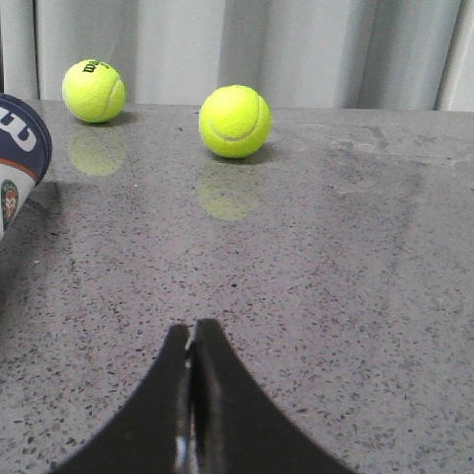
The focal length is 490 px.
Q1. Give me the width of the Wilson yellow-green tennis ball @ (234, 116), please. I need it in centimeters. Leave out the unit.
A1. 6.5

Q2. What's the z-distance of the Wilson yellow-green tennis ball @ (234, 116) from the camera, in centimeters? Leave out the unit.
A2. 42.4

